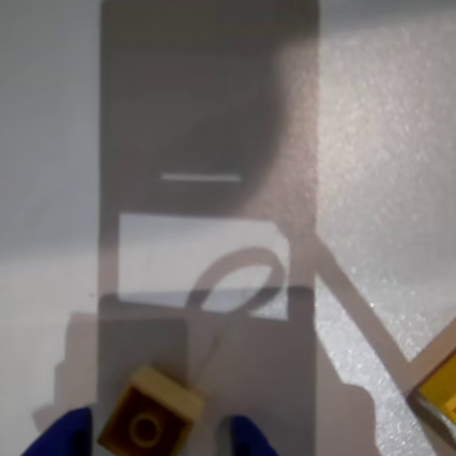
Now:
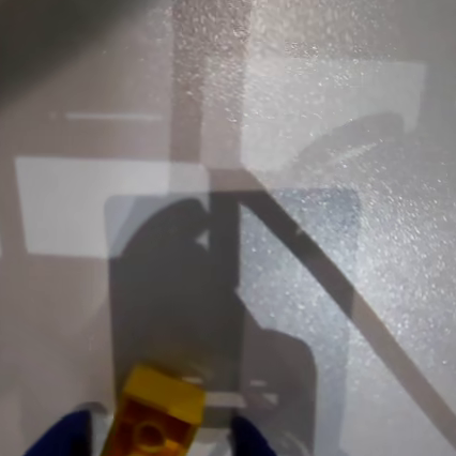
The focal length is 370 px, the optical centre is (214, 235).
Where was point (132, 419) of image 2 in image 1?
moved
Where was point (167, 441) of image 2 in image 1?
moved
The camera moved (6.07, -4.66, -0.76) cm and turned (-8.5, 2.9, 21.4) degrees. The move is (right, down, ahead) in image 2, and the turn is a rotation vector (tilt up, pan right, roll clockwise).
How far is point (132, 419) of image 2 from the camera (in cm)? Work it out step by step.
Match in image 1: it moved, so can't triangulate
Depth by eye: about 11.3 cm
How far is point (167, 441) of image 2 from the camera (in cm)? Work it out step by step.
Match in image 1: it moved, so can't triangulate
Depth by eye: about 11.3 cm
